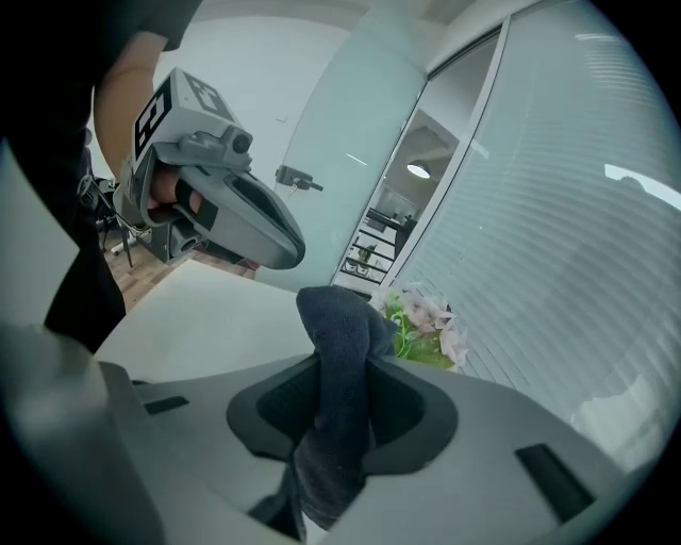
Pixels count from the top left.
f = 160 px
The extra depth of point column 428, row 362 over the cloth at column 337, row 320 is 10.9 cm.
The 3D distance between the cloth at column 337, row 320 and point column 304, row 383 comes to 4.2 cm.
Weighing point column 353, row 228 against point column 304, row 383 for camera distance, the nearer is point column 304, row 383.
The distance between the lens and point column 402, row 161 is 312.7 cm.
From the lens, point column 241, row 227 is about 9.1 cm away.
